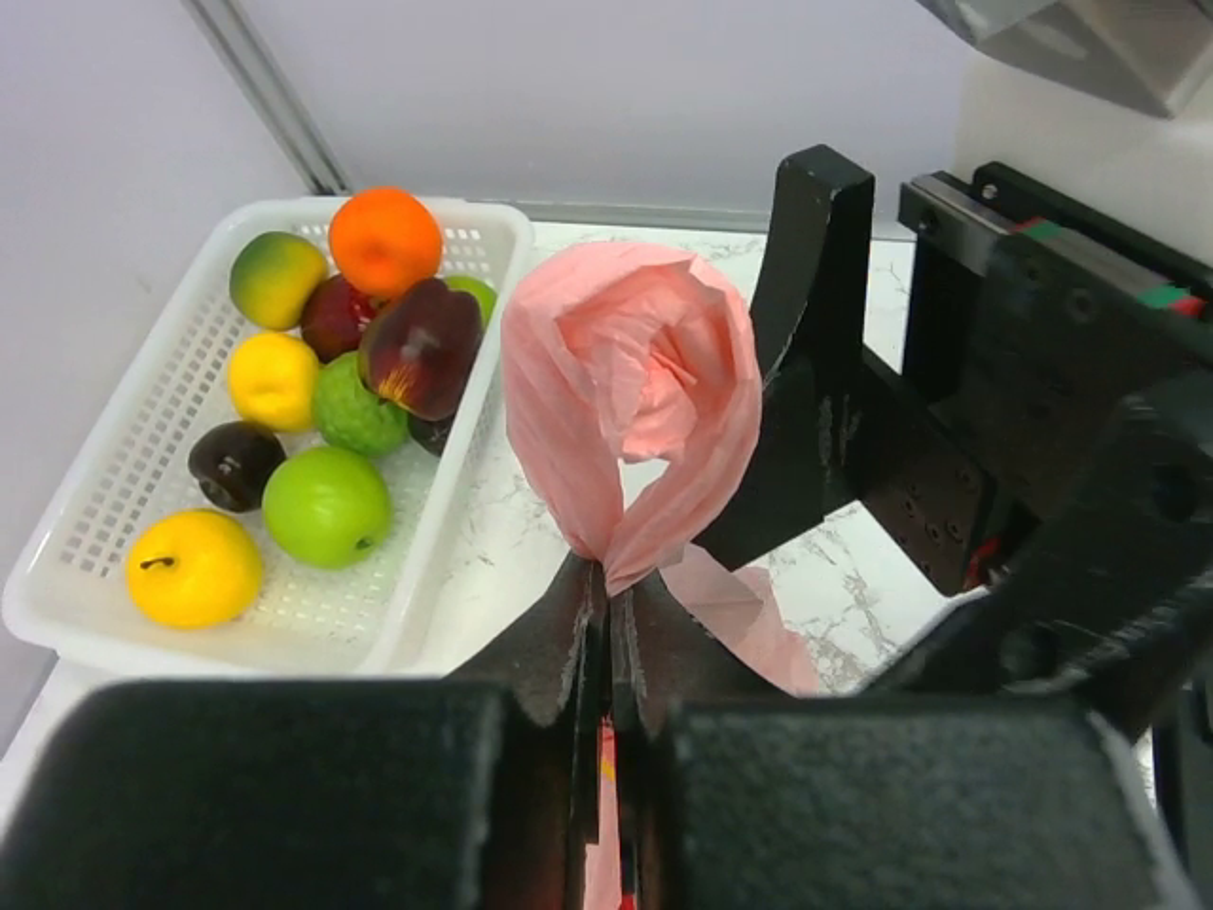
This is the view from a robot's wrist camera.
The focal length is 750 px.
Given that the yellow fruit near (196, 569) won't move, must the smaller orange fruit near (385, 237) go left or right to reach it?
left
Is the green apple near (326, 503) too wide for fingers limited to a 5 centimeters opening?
yes
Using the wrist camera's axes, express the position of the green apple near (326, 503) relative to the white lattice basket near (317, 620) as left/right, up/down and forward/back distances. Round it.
2 centimeters right, 8 centimeters up and 4 centimeters back
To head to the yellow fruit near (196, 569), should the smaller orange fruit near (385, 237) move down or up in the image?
down
